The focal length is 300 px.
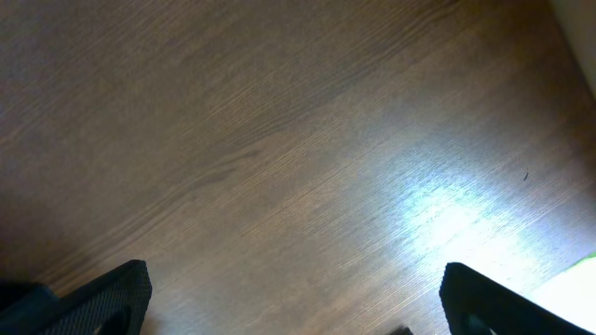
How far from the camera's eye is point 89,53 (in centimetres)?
33.2

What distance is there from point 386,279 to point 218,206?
0.798ft

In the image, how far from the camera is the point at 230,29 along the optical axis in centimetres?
33.7

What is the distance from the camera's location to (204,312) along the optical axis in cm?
39.6

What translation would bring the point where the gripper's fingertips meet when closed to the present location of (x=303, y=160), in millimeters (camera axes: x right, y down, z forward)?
(10, -42, 273)

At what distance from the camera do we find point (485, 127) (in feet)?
1.236

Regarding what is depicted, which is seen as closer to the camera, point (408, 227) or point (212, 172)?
point (212, 172)

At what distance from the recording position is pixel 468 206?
0.393 meters

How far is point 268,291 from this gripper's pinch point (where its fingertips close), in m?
0.330

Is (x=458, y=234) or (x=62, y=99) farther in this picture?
(x=458, y=234)

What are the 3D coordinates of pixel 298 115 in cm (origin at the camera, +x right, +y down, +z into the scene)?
(0.4, -6.0, 35.8)

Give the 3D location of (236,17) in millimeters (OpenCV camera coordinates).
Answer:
(-66, -166, 335)

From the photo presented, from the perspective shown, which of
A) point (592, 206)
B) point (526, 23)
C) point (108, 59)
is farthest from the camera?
point (592, 206)

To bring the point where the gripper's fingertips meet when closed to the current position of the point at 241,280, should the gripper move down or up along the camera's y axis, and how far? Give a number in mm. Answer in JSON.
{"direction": "down", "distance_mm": 113}

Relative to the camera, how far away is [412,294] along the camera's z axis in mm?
411

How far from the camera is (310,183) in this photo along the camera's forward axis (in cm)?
37.4

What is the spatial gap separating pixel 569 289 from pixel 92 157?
656 millimetres

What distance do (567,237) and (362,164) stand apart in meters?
0.310

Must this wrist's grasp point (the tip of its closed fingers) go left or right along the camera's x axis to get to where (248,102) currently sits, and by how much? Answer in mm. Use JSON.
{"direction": "left", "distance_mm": 54}

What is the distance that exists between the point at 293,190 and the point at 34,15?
1.121 feet

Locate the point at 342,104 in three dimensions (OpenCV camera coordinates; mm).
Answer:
(56, -73, 359)

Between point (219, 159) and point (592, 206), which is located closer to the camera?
point (219, 159)

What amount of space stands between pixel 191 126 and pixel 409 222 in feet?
0.977

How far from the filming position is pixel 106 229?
1.203ft

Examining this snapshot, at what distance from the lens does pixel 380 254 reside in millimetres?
397

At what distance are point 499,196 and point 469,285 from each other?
1.261 ft

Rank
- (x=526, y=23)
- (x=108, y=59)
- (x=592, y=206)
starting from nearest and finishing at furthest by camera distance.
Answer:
(x=108, y=59) → (x=526, y=23) → (x=592, y=206)
